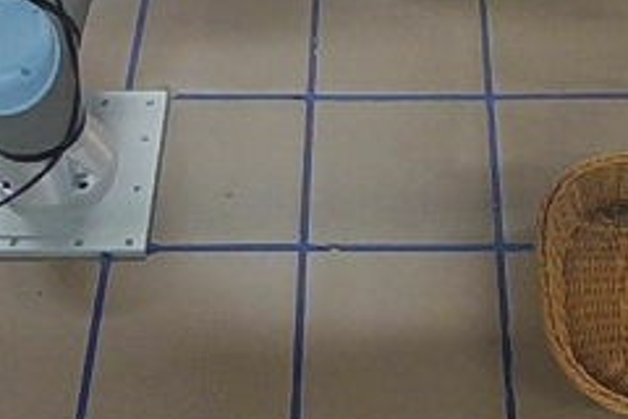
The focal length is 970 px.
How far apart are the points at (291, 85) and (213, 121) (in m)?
0.12
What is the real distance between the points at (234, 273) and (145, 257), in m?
0.11
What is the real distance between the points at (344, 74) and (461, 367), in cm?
46.4
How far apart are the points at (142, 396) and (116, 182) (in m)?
0.29
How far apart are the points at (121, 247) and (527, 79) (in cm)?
58.0
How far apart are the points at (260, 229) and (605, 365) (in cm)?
44.8
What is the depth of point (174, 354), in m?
1.12
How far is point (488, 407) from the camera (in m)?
1.08
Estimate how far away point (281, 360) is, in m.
1.11
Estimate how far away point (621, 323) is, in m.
1.11
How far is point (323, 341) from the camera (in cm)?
111.8
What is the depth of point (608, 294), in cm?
112.7
